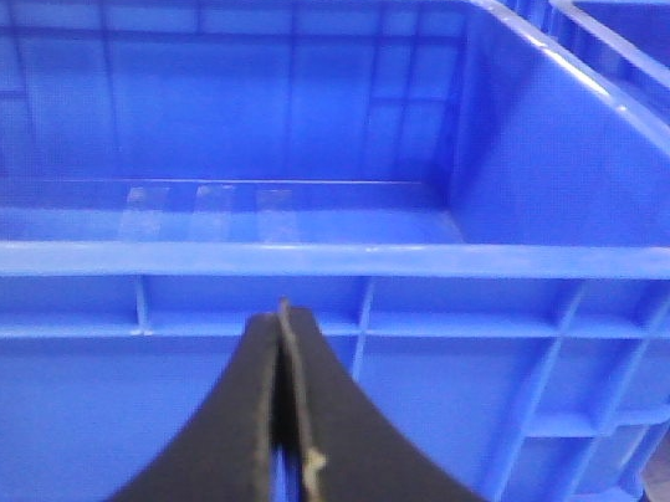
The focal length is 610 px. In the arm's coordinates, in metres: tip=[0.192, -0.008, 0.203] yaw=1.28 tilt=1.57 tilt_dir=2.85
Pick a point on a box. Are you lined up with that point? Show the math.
Box: pixel (185, 259)
Going straight down, the gripper lands at: (282, 428)
Offset right in the image ≈ -0.027 m
Offset up in the image ≈ 0.060 m
Image right, in the arm's axes = (cos(yaw), sin(yaw)) = (cos(1.28), sin(1.28)) = (0.287, 0.958)
Image up, in the arm's axes = (-sin(yaw), cos(yaw)) = (-0.958, 0.287)
Move = offset right × image right + offset up × image up = -0.027 × (0.287, 0.958) + 0.060 × (-0.958, 0.287) = (-0.065, -0.009) m
Goal = tip + move = (0.192, -0.008) + (-0.065, -0.009) = (0.127, -0.017) m
Distance to move = √((-0.065)² + (-0.009)²) = 0.066 m
Lined up (within 0.02 m)? 0.066 ≥ 0.02, so no
